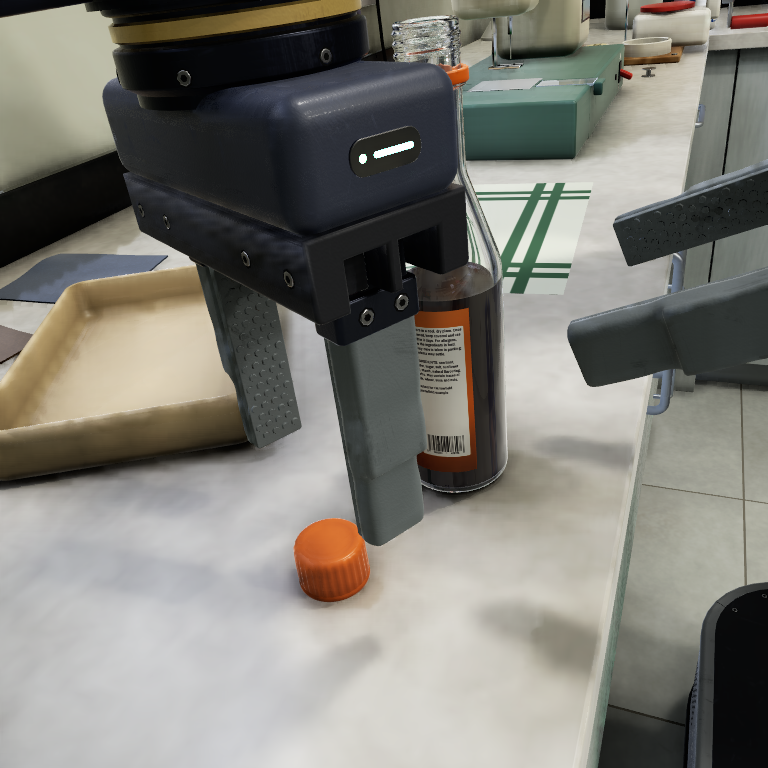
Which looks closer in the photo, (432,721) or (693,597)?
(432,721)

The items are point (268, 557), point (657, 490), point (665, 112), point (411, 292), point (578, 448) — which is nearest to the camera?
point (411, 292)

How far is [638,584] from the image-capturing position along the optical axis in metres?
1.374

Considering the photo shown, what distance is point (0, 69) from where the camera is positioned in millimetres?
645

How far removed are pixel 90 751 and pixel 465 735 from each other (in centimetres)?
11.7

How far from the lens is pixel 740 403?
184.9cm

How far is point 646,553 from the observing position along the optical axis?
4.723 ft

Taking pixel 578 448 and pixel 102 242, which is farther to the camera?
pixel 102 242

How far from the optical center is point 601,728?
0.953 m

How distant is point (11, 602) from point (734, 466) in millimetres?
1663

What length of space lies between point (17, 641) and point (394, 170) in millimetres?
226

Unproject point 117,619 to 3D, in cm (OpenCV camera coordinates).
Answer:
(-10.0, 8.9, 26.7)

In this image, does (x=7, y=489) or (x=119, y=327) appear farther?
(x=119, y=327)

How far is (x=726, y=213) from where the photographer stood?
10.63 inches

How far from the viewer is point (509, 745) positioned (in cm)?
20.8

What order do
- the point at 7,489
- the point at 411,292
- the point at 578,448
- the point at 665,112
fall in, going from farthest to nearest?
the point at 665,112 > the point at 7,489 > the point at 578,448 > the point at 411,292

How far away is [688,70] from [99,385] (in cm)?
109.6

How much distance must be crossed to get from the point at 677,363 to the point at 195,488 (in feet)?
0.728

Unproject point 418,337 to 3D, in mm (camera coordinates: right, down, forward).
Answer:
(13, -18, 270)

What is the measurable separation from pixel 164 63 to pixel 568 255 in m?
0.414

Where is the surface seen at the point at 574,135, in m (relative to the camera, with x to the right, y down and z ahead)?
(0.198, -0.259, 0.740)

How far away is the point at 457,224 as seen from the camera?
17.2 centimetres

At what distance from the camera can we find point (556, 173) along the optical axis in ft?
2.353
